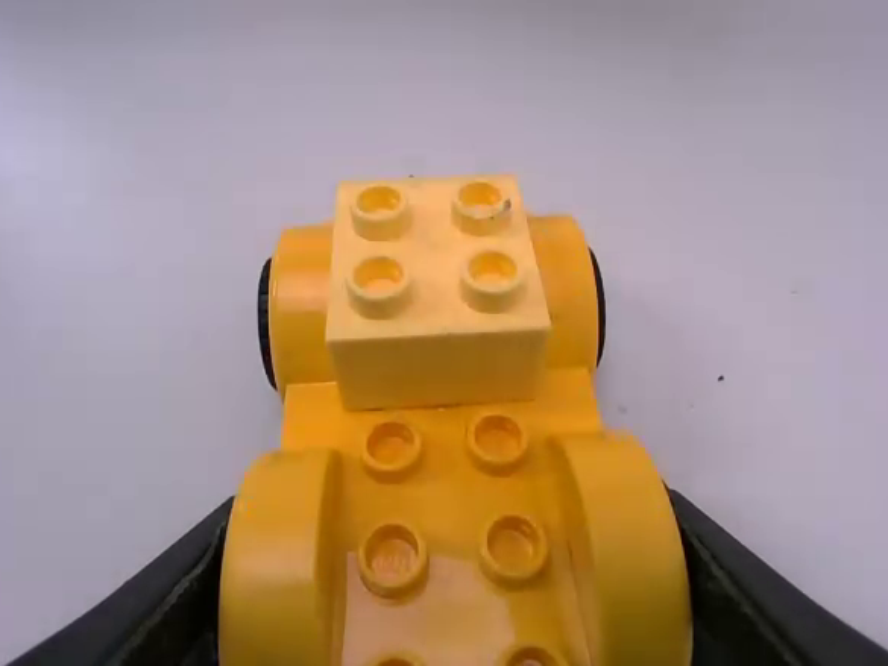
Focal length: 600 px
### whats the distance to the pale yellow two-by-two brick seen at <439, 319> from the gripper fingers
around 3.6 centimetres

